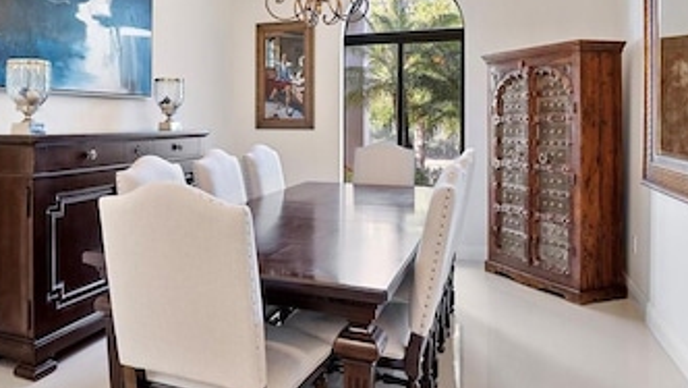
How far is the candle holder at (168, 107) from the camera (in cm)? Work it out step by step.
Endpoints: (168, 77), (168, 131)
Physical size ≈ 38.1 cm
Size in pixels = 131 - 77 = 54 px
Focal length ≈ 590 px
Distance from the camera = focal length * physical size / size in pixels = 590 * 38.1 / 54 = 416.3 cm
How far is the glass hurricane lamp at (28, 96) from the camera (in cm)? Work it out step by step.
Endpoints: (28, 58), (28, 134)
Physical size ≈ 37.7 cm
Size in pixels = 134 - 58 = 76 px
Distance from the camera = focal length * physical size / size in pixels = 590 * 37.7 / 76 = 292.7 cm
